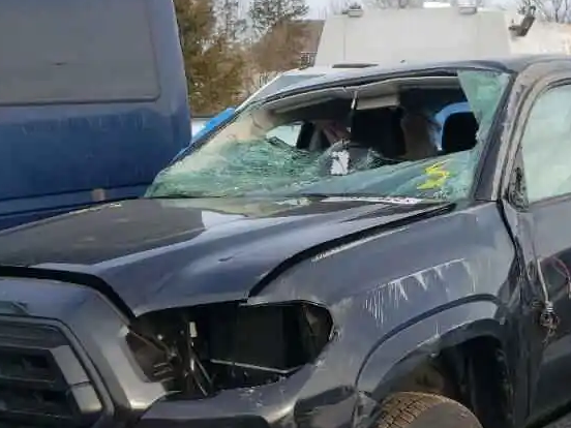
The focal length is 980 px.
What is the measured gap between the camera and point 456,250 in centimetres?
318

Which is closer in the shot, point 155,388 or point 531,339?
point 155,388

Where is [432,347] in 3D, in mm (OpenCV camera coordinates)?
(450, 408, 2949)

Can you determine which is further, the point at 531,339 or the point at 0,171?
the point at 0,171

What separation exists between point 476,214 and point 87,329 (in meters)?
1.44

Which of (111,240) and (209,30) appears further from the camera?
(209,30)

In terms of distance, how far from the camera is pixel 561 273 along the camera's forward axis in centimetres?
366

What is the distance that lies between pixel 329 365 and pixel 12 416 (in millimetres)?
891

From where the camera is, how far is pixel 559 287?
11.9 feet

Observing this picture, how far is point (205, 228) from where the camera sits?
3197 millimetres

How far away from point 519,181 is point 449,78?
0.64 m

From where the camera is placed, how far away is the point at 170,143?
20.6 ft

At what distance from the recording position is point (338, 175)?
13.0ft

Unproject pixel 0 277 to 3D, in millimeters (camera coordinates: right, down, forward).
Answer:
(-832, 189, 2906)

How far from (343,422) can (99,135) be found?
3659 millimetres

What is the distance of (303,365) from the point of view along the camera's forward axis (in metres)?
2.63

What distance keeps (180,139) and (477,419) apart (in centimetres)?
357

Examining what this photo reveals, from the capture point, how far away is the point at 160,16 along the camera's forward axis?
6346 mm

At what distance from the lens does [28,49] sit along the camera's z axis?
223 inches

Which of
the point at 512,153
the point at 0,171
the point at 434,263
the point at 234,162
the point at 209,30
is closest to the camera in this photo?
the point at 434,263

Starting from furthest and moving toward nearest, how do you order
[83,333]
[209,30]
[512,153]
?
[209,30] → [512,153] → [83,333]

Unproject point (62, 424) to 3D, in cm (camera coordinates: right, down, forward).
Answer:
(-60, 57, 263)

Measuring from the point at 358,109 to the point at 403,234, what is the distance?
1399 mm
